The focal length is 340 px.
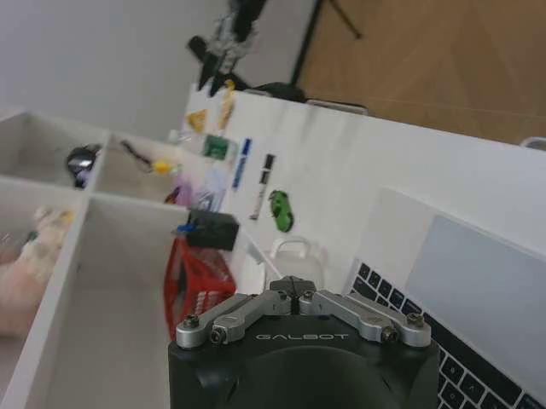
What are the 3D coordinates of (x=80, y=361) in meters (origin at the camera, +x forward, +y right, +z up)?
(0.674, -0.392, -0.308)

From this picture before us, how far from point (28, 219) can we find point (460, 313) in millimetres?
872

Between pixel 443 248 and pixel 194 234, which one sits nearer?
pixel 443 248

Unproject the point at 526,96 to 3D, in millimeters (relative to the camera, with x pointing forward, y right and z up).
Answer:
(1004, 764, 343)

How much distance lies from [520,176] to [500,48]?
1090 mm

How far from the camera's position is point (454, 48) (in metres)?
1.236

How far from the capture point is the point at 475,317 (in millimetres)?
300

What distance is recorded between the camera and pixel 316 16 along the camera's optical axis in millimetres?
2166

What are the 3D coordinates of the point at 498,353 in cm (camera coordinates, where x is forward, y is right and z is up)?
(27.7, 18.7, -11.9)

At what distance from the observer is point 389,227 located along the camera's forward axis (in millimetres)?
403

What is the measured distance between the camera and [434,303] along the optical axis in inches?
13.38

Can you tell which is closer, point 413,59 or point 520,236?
point 520,236

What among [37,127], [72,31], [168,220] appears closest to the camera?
[168,220]

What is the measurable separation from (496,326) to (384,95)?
1.397 m

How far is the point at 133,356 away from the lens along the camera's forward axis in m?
0.730

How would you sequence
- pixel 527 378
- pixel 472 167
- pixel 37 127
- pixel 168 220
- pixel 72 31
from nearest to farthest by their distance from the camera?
pixel 527 378
pixel 472 167
pixel 168 220
pixel 37 127
pixel 72 31

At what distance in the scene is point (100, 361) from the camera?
2.266 feet

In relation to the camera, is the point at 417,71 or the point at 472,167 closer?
the point at 472,167

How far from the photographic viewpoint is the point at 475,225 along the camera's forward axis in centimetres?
31.5

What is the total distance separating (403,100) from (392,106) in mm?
54

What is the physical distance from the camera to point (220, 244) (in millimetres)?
796

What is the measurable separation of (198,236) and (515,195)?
2.075 ft

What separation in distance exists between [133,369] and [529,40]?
1.414m
